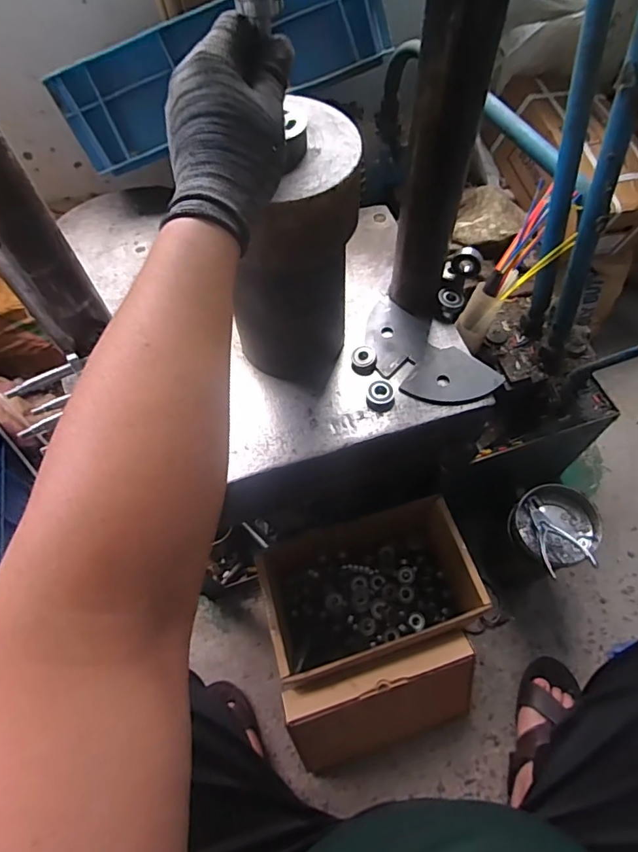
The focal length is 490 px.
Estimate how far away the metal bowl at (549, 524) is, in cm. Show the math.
Opposite edges: (508, 530), (601, 530)
Physical span ~ 14.8 cm
Apparent span = 601 - 508 = 93 px
Distance from the camera = focal length * physical span / apparent span = 490 * 14.8 / 93 = 78.0 cm
